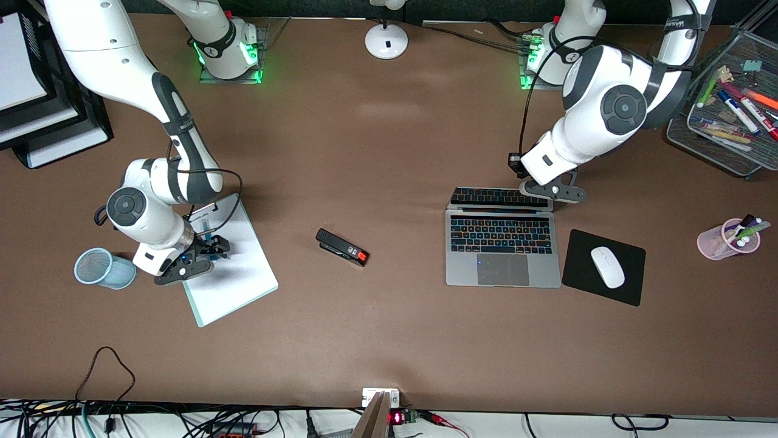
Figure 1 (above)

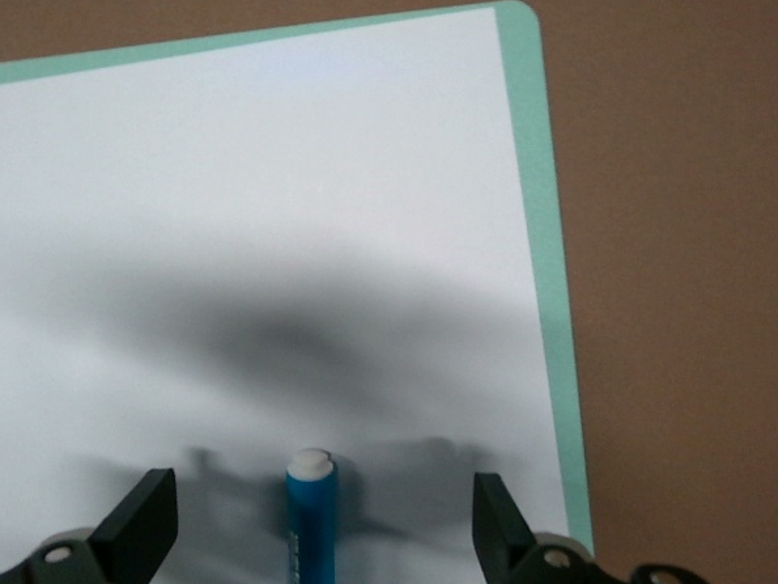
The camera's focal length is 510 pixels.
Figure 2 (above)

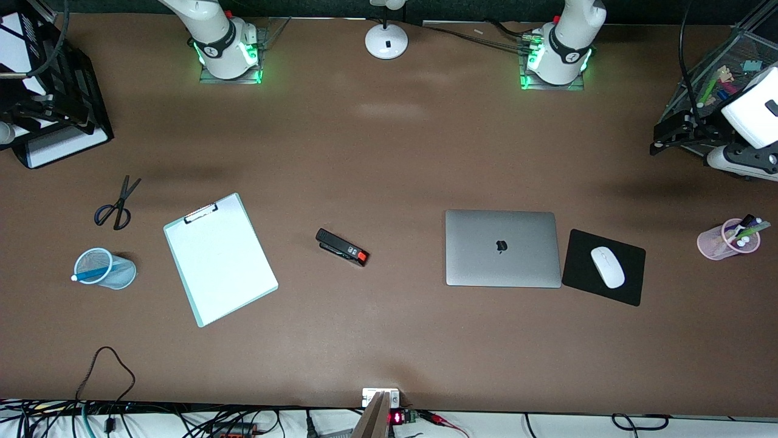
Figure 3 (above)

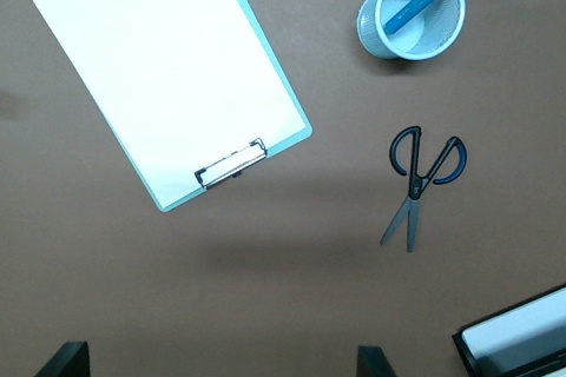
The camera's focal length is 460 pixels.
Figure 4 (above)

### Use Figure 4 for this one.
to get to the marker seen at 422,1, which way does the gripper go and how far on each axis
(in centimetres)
Right by 18 cm, up by 22 cm, forward by 32 cm.

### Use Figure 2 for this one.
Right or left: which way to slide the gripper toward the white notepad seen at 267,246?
Left.

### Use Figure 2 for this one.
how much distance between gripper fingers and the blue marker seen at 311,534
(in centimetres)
Approximately 2 cm.

